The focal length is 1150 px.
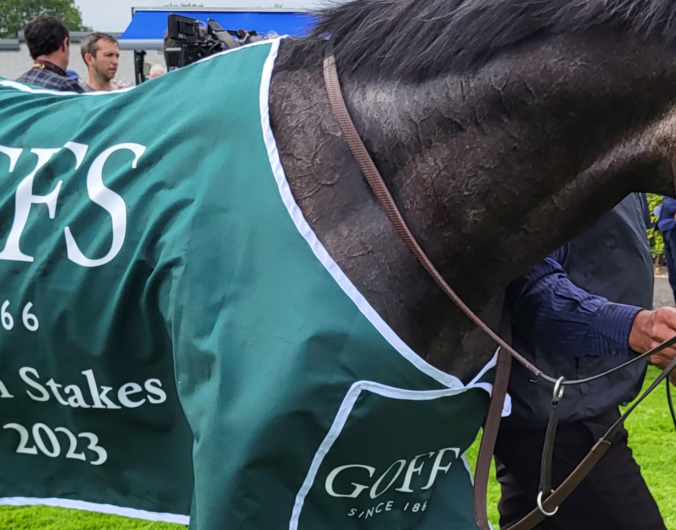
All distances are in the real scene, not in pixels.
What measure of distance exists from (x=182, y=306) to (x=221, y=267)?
11cm

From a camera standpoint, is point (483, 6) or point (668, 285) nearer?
point (483, 6)

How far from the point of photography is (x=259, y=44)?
2381mm

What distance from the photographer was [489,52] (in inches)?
83.2

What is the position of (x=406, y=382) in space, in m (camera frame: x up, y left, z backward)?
(-0.21, -0.12, -2.06)

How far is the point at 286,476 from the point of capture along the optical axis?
203 cm

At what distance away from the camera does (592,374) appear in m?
2.38

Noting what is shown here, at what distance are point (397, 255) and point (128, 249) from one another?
528 mm

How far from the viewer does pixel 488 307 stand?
2242mm

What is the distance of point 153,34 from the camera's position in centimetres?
1548

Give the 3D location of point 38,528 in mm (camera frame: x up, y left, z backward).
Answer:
(-1069, 1206, -4729)

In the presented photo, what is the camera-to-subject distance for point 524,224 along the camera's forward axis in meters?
2.12

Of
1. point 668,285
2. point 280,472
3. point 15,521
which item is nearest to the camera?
point 280,472

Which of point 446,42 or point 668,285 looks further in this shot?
point 668,285

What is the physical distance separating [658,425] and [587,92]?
4062 millimetres

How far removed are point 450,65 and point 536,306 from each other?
1.78 feet

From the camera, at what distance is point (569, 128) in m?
2.06

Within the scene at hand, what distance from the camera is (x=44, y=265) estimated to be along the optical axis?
7.75 ft

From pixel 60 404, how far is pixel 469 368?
0.87 meters

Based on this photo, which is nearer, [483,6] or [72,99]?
[483,6]

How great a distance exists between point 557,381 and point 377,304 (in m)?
0.42

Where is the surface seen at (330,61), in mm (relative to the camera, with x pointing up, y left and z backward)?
(393, 12, -2266)

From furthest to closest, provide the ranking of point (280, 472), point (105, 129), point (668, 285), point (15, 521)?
point (668, 285), point (15, 521), point (105, 129), point (280, 472)
